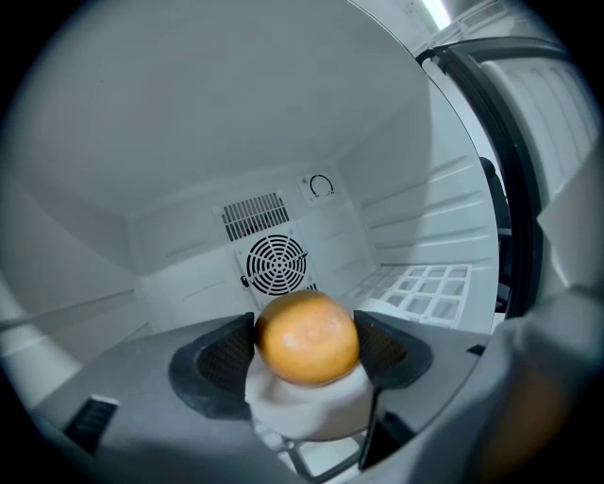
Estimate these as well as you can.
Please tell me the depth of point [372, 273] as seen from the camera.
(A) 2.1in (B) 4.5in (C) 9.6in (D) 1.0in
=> (C) 9.6in
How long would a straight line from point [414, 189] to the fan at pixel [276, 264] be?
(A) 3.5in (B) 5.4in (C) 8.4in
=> (C) 8.4in
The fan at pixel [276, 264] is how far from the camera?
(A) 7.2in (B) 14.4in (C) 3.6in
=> (A) 7.2in
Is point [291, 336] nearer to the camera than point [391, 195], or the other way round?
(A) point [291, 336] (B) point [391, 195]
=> (A) point [291, 336]
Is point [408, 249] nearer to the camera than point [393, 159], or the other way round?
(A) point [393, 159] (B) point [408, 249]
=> (A) point [393, 159]
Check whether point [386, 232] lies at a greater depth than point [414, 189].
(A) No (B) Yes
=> (B) Yes
